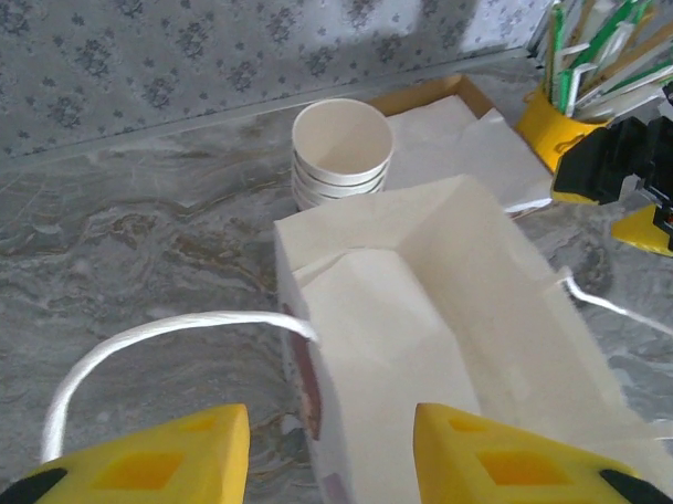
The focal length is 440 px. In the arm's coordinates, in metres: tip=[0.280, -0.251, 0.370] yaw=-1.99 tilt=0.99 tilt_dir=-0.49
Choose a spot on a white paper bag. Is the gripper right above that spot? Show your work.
White paper bag: at (441, 268)
Going straight down, the gripper lands at: (289, 503)
Error right in the picture ~ 0.091 m
Error up in the picture ~ 0.132 m
Picture right, in the arm's axes = (cos(yaw), sin(yaw)) = (cos(-1.99), sin(-1.99)) = (-0.407, -0.913)
Picture up, in the arm's axes = (-sin(yaw), cos(yaw)) = (0.913, -0.407)
Move = error right * picture right + error up * picture up = 0.091 * (-0.407, -0.913) + 0.132 * (0.913, -0.407) = (0.083, -0.137) m
New position = tip + move = (0.280, -0.251) + (0.083, -0.137) = (0.363, -0.388) m
Distance to move = sqrt(0.083**2 + (-0.137)**2) = 0.160 m
Lined up (within 0.02 m)? 0.160 >= 0.02, so no
